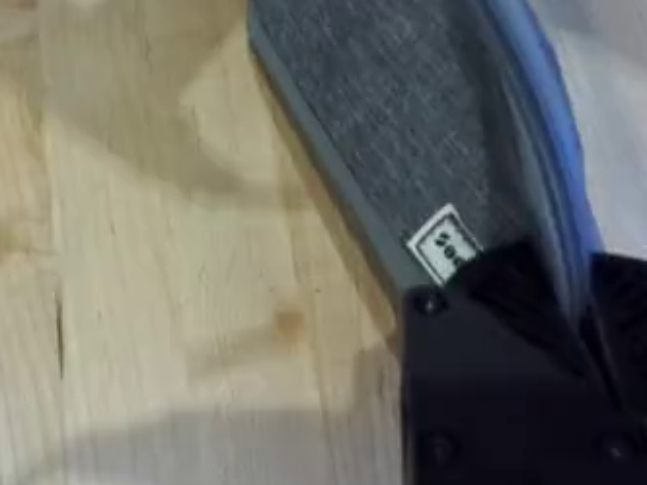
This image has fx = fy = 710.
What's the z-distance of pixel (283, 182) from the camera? 30.0 centimeters
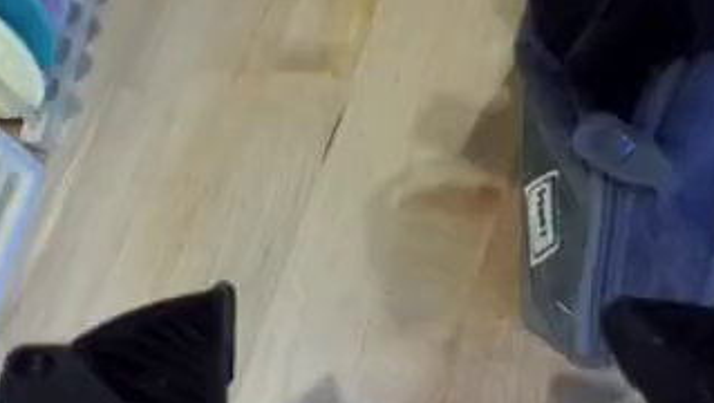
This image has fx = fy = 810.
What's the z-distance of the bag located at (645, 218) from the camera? 31.4 centimeters
